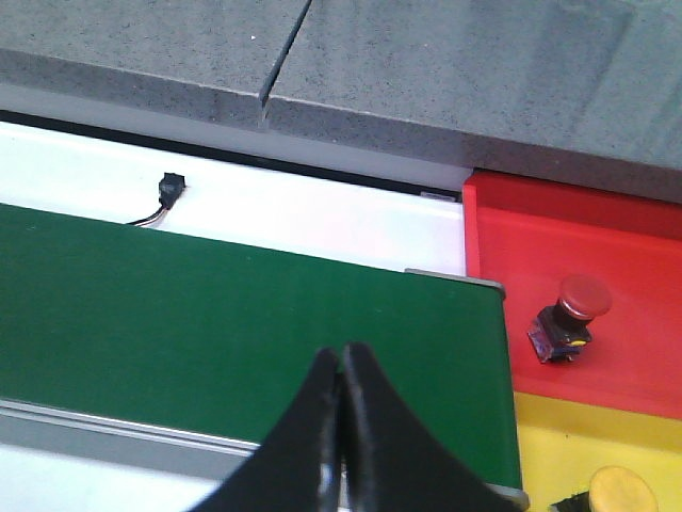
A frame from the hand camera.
If the camera image were accidentally flipped horizontally once, which side of the gripper would the yellow button seen at [619, 490] be on, left or right?
left

Pulling the yellow tray seen at [569, 440] toward the side edge of the photo it's farthest from: left or right?
left

As a diptych made by cutting this image in two, which panel omits the red button seen at [583, 293], right or left?
left

